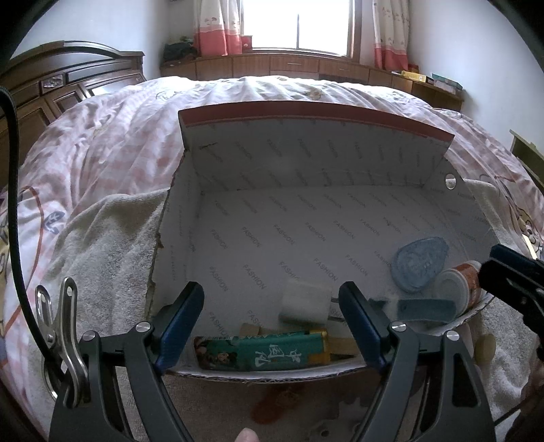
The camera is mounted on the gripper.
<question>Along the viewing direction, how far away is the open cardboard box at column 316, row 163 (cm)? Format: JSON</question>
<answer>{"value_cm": 18.2}</answer>
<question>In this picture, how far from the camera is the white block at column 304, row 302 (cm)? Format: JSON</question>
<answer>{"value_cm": 11.2}</answer>
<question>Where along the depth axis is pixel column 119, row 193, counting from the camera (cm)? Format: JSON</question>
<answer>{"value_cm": 21.0}</answer>
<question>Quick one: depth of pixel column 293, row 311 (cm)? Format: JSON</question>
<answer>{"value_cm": 10.9}</answer>
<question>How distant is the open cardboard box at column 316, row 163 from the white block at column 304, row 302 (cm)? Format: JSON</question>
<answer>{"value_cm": 12.5}</answer>
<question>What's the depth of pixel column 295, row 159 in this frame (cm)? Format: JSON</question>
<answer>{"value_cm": 17.8}</answer>
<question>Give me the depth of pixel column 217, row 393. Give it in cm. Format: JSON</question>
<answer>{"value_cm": 9.8}</answer>
